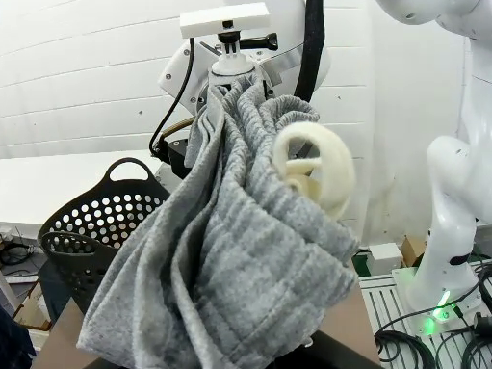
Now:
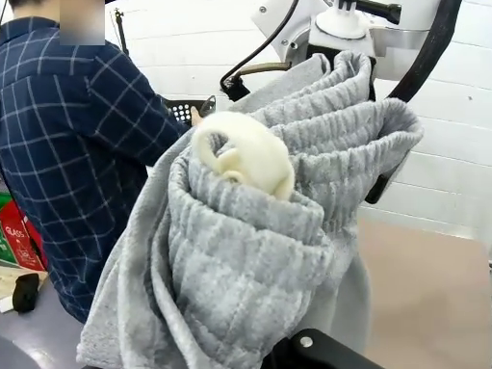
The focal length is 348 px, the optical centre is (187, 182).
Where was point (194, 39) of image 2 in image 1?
[32, 85]
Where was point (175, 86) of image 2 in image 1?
[19, 135]
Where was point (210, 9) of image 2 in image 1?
[45, 52]
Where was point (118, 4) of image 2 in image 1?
out of view
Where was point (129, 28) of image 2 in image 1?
out of view
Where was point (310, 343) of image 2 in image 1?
on the gripper
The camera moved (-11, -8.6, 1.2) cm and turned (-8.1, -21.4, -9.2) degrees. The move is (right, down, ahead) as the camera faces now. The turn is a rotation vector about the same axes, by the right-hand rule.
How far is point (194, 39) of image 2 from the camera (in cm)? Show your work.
Same point in image 1: (32, 85)
Lens distortion: too large to triangulate
Estimated depth: about 187.6 cm
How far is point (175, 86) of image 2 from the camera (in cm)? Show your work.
Same point in image 1: (19, 135)
Lens distortion: too large to triangulate
Estimated depth: about 210.7 cm
